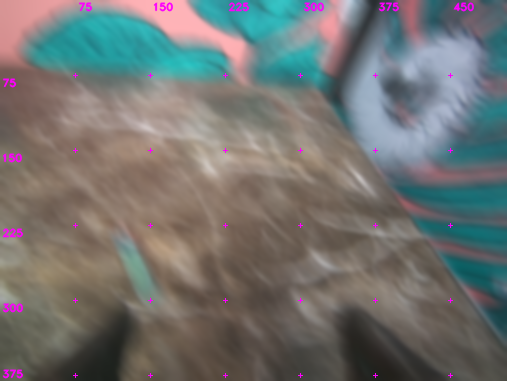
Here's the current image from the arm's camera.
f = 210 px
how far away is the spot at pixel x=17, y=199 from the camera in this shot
16.7 centimetres

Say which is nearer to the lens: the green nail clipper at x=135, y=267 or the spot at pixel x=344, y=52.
the green nail clipper at x=135, y=267

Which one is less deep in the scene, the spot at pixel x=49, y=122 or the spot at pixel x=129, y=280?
the spot at pixel x=129, y=280

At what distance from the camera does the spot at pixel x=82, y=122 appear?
24.0 centimetres

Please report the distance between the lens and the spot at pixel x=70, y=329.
12.5 centimetres

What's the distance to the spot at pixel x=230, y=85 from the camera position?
36.9 centimetres

